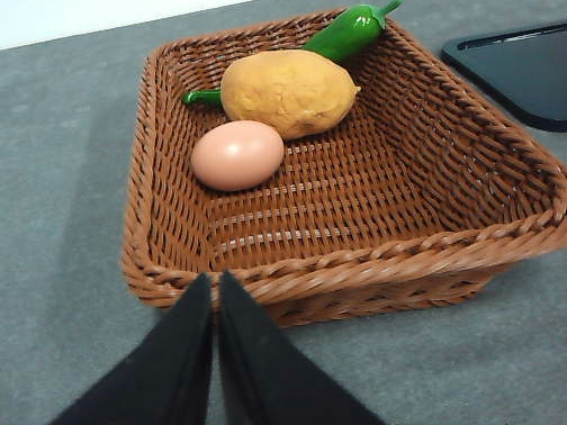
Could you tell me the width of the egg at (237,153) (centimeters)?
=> 5.8 cm.
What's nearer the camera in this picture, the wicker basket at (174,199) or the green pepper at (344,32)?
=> The wicker basket.
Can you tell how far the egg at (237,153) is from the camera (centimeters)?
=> 30.7 cm.
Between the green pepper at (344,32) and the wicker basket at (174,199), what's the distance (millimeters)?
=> 194 mm.
